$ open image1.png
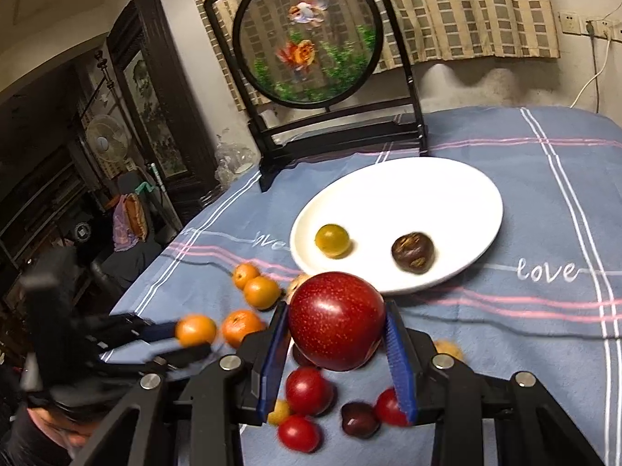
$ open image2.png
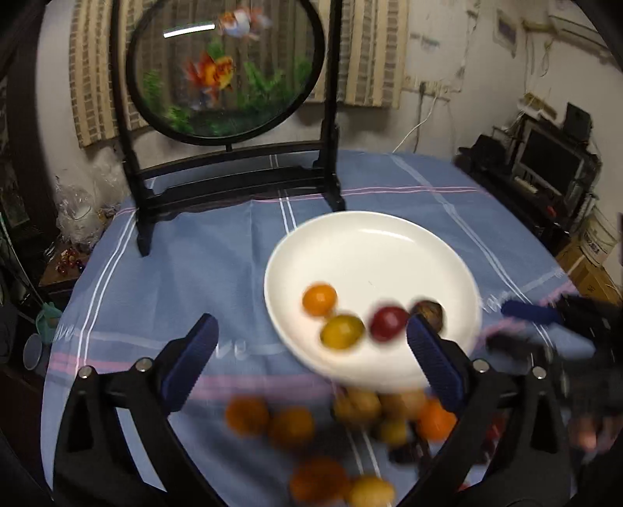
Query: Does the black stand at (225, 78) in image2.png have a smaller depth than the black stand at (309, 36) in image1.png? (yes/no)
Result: yes
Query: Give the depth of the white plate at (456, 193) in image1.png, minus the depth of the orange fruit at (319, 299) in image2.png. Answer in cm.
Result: 11.0 centimeters
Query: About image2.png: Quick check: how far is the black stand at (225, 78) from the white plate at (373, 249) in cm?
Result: about 33.1 centimeters
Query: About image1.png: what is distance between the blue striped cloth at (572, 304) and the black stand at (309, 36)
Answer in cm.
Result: about 55.5 centimeters
